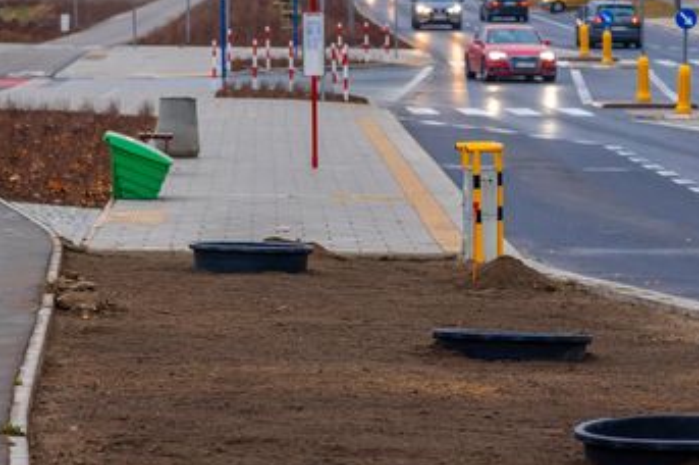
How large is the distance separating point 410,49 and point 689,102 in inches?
1091

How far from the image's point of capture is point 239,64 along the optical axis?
6322cm

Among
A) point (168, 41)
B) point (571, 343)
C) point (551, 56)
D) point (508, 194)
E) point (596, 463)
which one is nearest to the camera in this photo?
point (596, 463)

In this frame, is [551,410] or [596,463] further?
[551,410]

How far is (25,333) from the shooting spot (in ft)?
45.1

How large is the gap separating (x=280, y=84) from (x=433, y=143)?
52.5ft

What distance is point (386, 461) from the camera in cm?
963

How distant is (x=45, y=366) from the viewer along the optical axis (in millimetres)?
12727

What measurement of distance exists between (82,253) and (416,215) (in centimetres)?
479

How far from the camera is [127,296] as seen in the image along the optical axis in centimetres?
1617

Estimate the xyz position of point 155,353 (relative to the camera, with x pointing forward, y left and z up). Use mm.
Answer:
(13292, 1074, -673)

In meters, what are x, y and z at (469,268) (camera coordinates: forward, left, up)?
(18.34, -0.93, -0.28)

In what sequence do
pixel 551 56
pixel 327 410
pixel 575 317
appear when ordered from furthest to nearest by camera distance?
pixel 551 56 > pixel 575 317 > pixel 327 410

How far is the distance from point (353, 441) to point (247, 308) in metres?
5.37

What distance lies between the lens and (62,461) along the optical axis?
32.3 ft

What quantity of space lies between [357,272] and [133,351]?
16.3 feet

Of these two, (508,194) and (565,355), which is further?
(508,194)

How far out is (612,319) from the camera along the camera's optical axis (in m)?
15.7

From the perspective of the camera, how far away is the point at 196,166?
2934 centimetres

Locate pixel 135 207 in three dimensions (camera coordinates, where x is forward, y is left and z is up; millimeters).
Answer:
(23614, 2109, 252)

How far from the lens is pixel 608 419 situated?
1034cm

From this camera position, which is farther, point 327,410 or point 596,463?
point 327,410

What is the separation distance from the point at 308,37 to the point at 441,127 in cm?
1190
